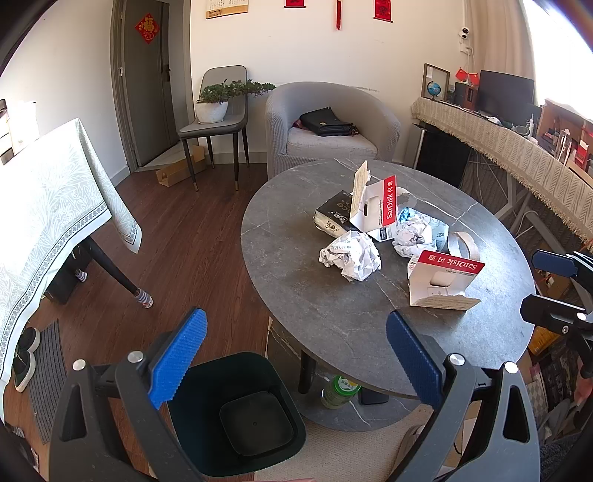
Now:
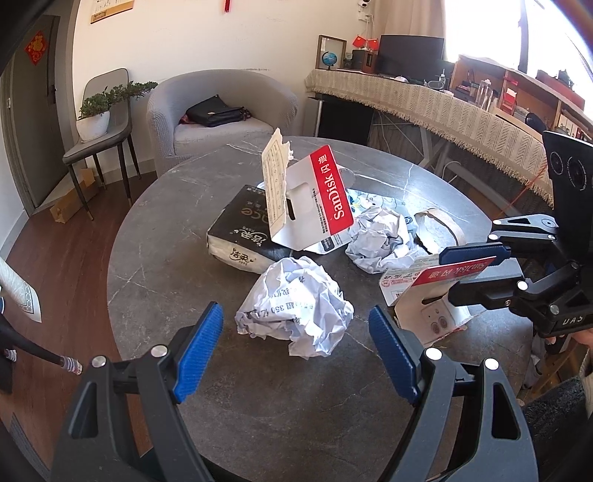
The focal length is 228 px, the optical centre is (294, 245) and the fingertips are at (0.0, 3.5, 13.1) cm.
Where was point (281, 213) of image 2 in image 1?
[357, 207]
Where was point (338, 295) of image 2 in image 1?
[375, 254]
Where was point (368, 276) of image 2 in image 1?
[401, 259]
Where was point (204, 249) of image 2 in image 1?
[310, 220]
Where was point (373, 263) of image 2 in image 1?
[403, 248]
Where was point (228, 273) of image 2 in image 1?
[322, 236]
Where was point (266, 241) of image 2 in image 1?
[346, 222]
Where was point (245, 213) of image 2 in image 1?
[339, 206]
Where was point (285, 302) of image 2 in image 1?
[346, 245]
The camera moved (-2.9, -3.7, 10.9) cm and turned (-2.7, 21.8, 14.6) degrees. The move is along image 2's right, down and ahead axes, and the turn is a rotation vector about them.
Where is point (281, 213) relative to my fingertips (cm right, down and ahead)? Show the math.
In image 1: (357, 207)
Lens distortion: too large to triangulate
Depth ≈ 13.0 cm
Right of the camera = (x − centre x) × depth ÷ focal length = (281 − 294) × 13.0 ÷ 228 = -0.7 cm
Down from the camera = (y − centre y) × depth ÷ focal length = (213 − 245) × 13.0 ÷ 228 = -1.8 cm
Offset = (right, down, depth) − fingertips = (-0.7, -1.8, 13.0) − (0.0, 3.5, 13.1) = (-0.7, -5.3, -0.1) cm
Between the fingers? no
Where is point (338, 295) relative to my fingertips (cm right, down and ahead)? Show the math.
In image 1: (375, 254)
Lens distortion: small
Corrected for the turn = (375, 254) rotated by (2.7, -21.8, -14.6) degrees = (284, 234)
Shift in y = 234 − 295 = -61 px
Pixels from centre = 234 − 245 = -11 px
Depth = (focal length × move down − pixels from centre × move ahead) ÷ shift = (228 × (-3.7) − (-11) × 10.9) ÷ (-61) = (-843.6 − (-119.9)) ÷ (-61) = -723.7 ÷ (-61) = 11.9 cm
Right of the camera = (x − centre x) × depth ÷ focal length = (338 − 294) × 11.9 ÷ 228 = 2.3 cm
Down from the camera = (y − centre y) × depth ÷ focal length = (295 − 245) × 11.9 ÷ 228 = 2.6 cm
Offset = (right, down, depth) − fingertips = (2.3, 2.6, 11.9) − (0.0, 3.5, 13.1) = (2.3, -0.9, -1.2) cm
Between the fingers? maybe
